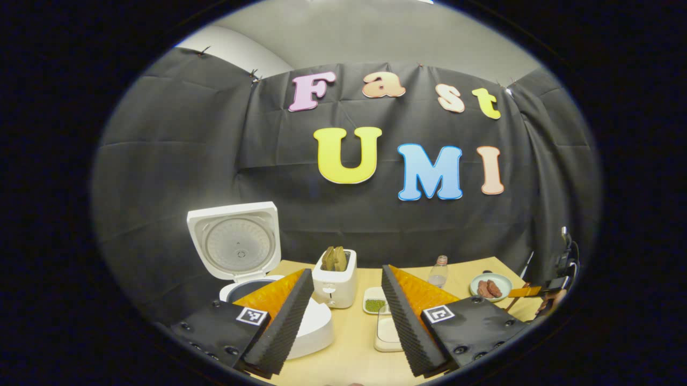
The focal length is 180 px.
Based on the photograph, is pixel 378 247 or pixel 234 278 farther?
pixel 378 247

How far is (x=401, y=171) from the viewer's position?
0.834 meters

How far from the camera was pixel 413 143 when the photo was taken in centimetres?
80.2

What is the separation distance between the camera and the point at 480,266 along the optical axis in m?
0.629

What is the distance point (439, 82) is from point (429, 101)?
224 millimetres

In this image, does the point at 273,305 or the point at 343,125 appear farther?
the point at 343,125

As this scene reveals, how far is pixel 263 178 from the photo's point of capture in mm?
915

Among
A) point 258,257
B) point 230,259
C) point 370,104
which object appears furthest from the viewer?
point 370,104

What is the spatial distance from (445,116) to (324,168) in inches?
30.28

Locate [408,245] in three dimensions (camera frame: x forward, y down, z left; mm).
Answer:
(864, 308, -349)

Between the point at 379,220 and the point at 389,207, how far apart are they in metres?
0.096

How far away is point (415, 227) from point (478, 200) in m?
0.427

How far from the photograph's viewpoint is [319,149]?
0.870 meters

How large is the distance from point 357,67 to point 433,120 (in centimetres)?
63.2

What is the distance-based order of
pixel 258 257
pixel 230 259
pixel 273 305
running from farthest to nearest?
pixel 258 257
pixel 230 259
pixel 273 305

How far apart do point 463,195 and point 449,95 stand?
696 mm

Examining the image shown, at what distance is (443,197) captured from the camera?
2.604 ft

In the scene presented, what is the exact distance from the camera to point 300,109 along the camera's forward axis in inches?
34.38

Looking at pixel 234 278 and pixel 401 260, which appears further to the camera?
pixel 401 260

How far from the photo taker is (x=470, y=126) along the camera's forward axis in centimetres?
72.3

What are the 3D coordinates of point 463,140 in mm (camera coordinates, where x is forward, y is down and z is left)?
(744, -357, -665)

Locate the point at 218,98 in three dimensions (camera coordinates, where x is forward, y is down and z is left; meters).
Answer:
(0.667, -0.693, 0.794)

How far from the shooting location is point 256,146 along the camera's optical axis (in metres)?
0.909
